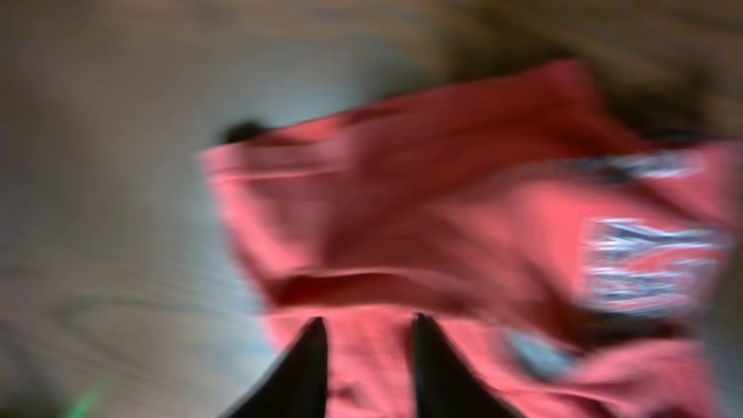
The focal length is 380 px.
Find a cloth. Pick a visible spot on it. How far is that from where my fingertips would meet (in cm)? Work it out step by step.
Where the fingertips would meet: at (367, 345), depth: about 9.5 cm
Cloth: at (434, 202), depth: about 19.1 cm
Forward = object depth - fingertip depth = 19.1 - 9.5 = 9.6 cm
Right of the fingertips: about 3.4 cm
Down from the fingertips: about -3.7 cm
Distance = sqrt(forward^2 + right^2 + down^2) = sqrt(9.6^2 + 3.4^2 + (-3.7)^2) = 10.8 cm
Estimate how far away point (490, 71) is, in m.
0.176
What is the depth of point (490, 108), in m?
0.180
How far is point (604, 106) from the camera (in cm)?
17.8
